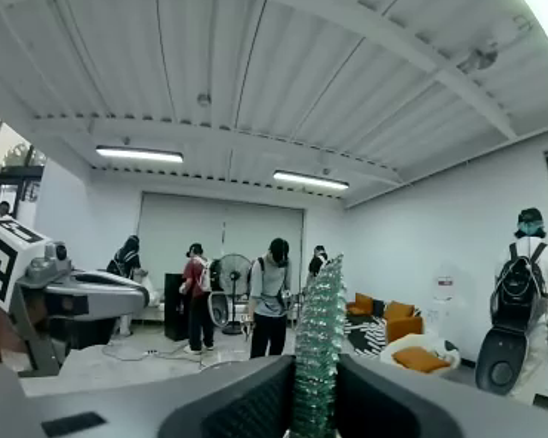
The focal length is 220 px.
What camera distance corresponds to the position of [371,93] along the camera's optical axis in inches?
76.13

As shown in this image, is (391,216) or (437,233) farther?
(391,216)

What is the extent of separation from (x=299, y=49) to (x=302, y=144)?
1.511 meters

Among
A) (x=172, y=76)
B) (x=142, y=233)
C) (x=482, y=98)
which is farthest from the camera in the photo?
(x=142, y=233)

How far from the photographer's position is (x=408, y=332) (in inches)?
98.97

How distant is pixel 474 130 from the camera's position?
1.927 m

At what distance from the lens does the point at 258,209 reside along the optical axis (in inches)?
197.90

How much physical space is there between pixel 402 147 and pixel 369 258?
2.328 m

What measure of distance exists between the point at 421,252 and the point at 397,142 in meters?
1.706

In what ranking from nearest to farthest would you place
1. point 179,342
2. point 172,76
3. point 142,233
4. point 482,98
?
point 482,98, point 172,76, point 179,342, point 142,233

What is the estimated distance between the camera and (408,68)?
4.992ft

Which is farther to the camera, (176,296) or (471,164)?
(176,296)

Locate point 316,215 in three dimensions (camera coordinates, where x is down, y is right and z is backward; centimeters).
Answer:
(-9.5, 96.5, -509.6)

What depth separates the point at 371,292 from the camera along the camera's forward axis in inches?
154.46

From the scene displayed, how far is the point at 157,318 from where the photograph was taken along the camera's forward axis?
389.6cm

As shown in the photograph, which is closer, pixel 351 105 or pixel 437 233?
pixel 351 105

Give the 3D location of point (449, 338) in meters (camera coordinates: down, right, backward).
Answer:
(1.436, 2.095, -1.930)

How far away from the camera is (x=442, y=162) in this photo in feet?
8.433

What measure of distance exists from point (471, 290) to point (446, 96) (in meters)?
2.295

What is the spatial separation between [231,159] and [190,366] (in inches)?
121.12

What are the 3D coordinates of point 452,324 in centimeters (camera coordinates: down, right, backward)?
(127.5, 214.6, -197.1)

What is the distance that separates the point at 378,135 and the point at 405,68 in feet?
3.447

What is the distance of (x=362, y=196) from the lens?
4528 millimetres
